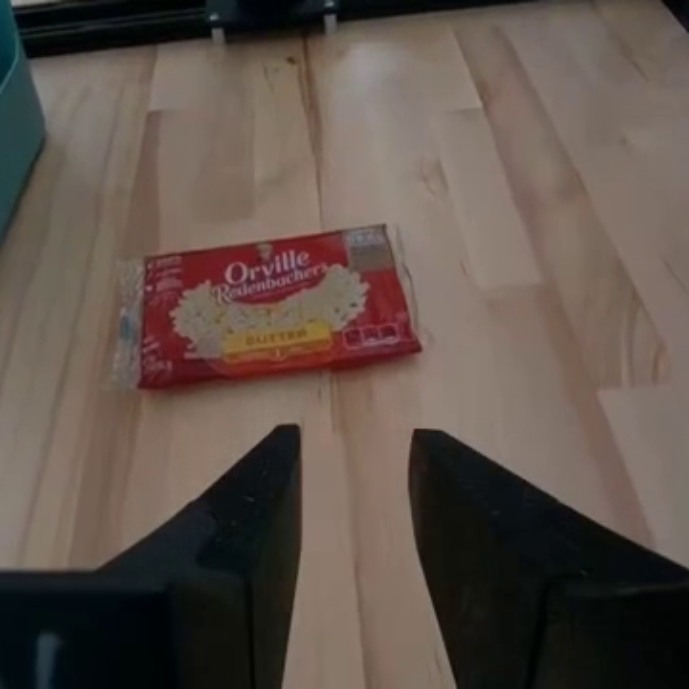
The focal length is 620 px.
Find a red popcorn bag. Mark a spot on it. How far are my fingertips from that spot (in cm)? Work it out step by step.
Where the fingertips would meet: at (365, 458), depth ≈ 11.0 cm
Red popcorn bag: at (289, 305), depth ≈ 36.8 cm
Forward = object depth - fingertip depth = 36.8 - 11.0 = 25.8 cm
Right of the fingertips ≈ -2.1 cm
Down from the fingertips ≈ -4.6 cm
Straight-line distance = sqrt(forward^2 + right^2 + down^2) = sqrt(25.8^2 + (-2.1)^2 + (-4.6)^2) = 26.3 cm
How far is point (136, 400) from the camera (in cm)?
34.9
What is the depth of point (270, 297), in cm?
37.2
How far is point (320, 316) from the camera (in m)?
0.361
